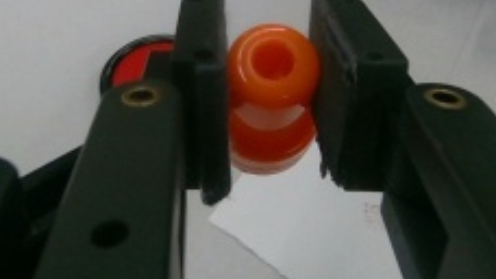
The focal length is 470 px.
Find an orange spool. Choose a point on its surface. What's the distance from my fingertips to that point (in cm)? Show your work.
Where the fingertips would meet: pixel (255, 51), depth: about 10.8 cm
Orange spool: pixel (270, 55), depth: about 10.4 cm
Forward = object depth - fingertip depth = 10.4 - 10.8 = -0.4 cm
Right of the fingertips: about 0.3 cm
Down from the fingertips: about 0.1 cm
Total distance = sqrt(forward^2 + right^2 + down^2) = sqrt((-0.4)^2 + 0.3^2 + 0.1^2) = 0.5 cm
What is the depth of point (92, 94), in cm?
25.9
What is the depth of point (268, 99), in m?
0.10
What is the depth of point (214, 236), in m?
0.22
